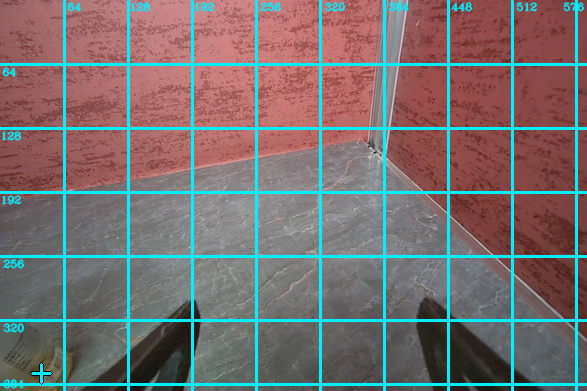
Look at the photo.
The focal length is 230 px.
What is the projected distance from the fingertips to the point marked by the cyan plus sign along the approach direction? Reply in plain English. In the gripper's forward direction, the gap from the tips to the point marked by the cyan plus sign measures 3.1 centimeters.
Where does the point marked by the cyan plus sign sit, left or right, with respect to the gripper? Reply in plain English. To center on the point marked by the cyan plus sign, the arm must translate left.
